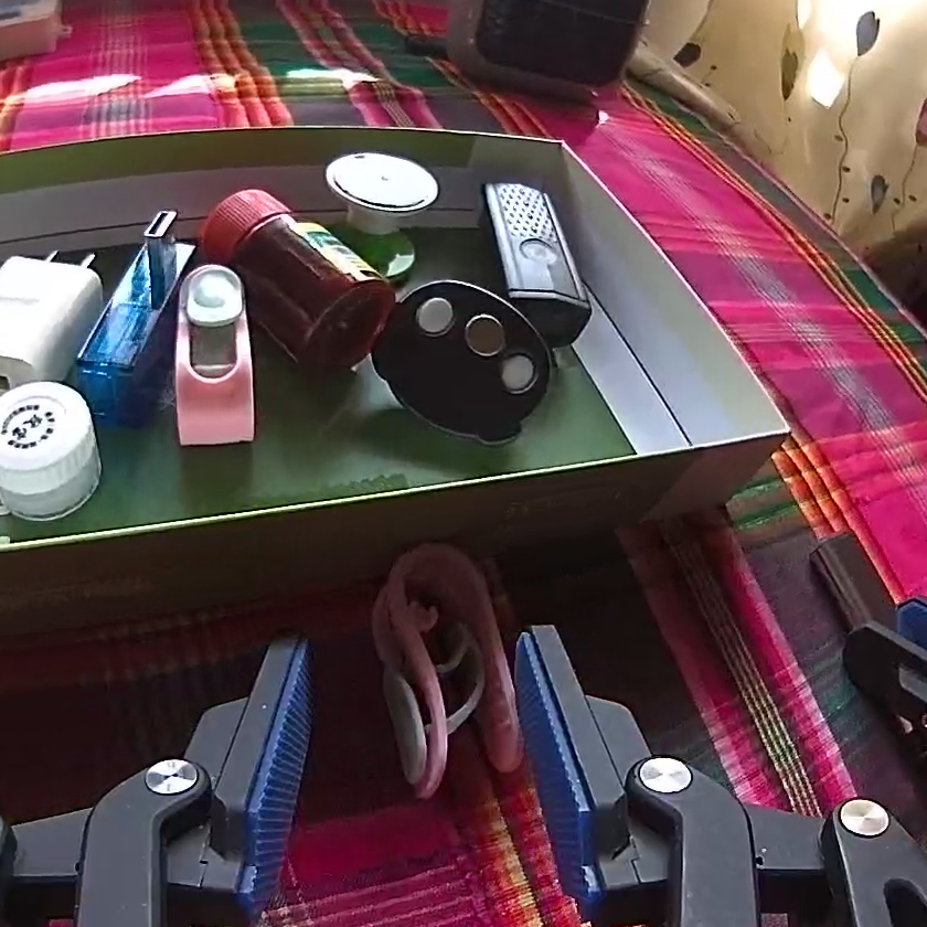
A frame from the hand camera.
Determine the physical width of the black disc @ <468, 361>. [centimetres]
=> 5 cm
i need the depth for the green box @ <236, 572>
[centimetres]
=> 13 cm
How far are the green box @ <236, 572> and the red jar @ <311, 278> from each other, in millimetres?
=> 77 mm
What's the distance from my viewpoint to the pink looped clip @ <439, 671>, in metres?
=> 0.13 m
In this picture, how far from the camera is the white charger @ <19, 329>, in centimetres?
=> 15 cm
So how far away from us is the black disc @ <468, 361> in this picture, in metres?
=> 0.17 m
